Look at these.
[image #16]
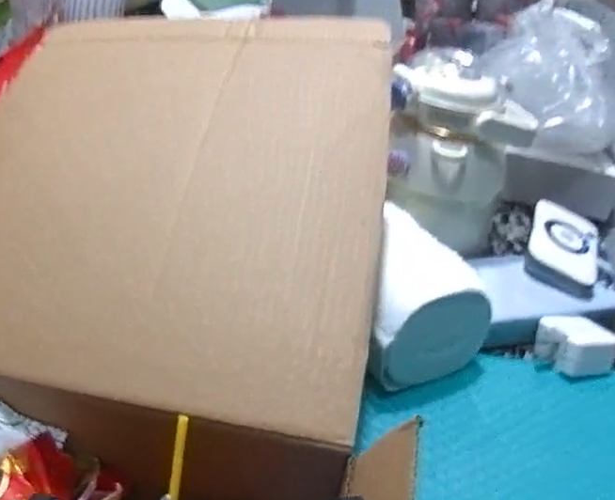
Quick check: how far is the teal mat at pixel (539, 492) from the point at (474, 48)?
approximately 467 mm

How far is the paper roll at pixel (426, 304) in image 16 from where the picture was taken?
approximately 310 mm

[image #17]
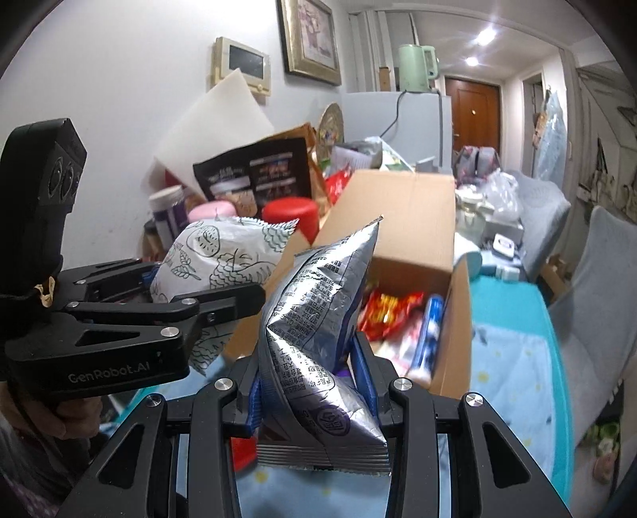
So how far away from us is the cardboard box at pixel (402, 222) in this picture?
approximately 389 mm

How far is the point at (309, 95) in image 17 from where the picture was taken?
approximately 839 mm

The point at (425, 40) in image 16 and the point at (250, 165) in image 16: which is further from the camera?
the point at (425, 40) in image 16

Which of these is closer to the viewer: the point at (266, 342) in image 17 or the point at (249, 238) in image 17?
the point at (266, 342) in image 17

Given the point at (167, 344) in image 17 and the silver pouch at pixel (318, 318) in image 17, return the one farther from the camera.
the silver pouch at pixel (318, 318) in image 17

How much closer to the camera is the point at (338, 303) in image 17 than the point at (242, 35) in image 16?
234 mm

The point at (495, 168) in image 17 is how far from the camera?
approximately 560 mm

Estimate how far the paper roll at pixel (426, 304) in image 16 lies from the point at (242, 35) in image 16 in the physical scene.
approximately 189 mm

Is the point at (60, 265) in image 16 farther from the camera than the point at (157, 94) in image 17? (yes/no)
no

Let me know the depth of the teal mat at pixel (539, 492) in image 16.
approximately 284 mm

